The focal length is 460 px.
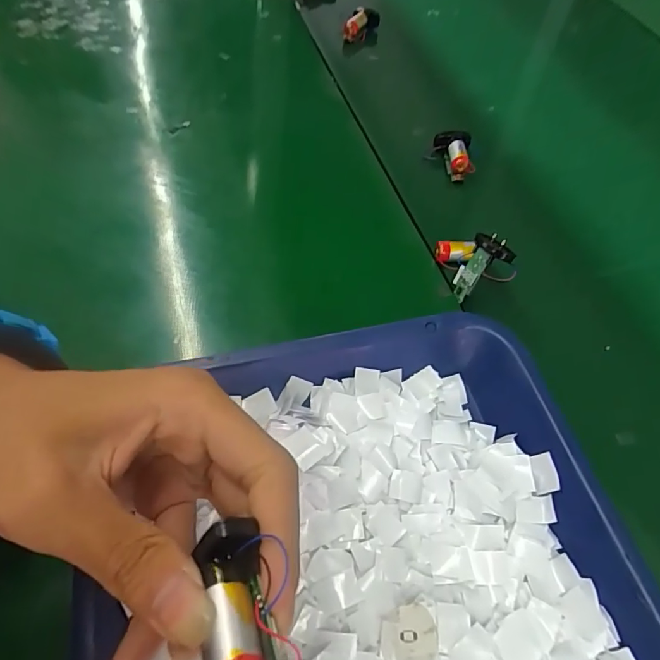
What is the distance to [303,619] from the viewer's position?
0.212m

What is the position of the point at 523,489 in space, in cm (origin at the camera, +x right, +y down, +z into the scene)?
(10.5, 8.6, 25.0)

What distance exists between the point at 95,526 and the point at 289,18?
590 millimetres

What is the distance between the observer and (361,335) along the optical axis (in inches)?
10.95

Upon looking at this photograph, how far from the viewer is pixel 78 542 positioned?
127mm

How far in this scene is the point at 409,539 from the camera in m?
0.234

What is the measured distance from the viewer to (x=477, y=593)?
0.225 m

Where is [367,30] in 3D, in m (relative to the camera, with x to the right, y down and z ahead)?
(0.045, -0.361, 0.557)

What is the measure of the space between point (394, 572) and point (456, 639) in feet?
0.124

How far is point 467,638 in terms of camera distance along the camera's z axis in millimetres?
210

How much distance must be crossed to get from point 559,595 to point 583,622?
1.4 cm

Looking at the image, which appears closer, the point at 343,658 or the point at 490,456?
the point at 343,658

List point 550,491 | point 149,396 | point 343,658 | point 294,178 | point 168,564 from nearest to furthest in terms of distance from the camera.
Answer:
point 168,564
point 149,396
point 343,658
point 550,491
point 294,178

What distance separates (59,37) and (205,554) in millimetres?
594

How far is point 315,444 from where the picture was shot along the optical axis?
250 mm

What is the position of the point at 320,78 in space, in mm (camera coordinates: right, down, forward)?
(-11, -291, 536)

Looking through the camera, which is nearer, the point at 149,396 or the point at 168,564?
the point at 168,564

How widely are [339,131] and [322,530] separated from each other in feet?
1.732

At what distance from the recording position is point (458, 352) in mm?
291

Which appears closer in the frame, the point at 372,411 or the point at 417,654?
the point at 417,654

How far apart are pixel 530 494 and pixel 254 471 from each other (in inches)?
6.84

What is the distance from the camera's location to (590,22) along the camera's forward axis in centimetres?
64.4

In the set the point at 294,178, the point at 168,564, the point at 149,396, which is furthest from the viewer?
the point at 294,178
